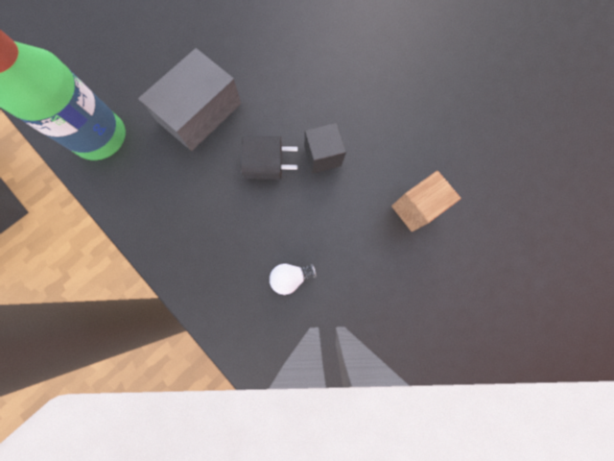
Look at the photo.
Depth of the bulb at (289, 278) from the viewer?

244 millimetres

Compare the depth of the bottle at (56, 101) and pixel (181, 205); which is closer to the camera?

The bottle at (56, 101)

how far the bottle at (56, 101) from pixel (542, 287)

440 millimetres

If I'm looking through this camera, how far away is pixel (353, 201)?

286 millimetres

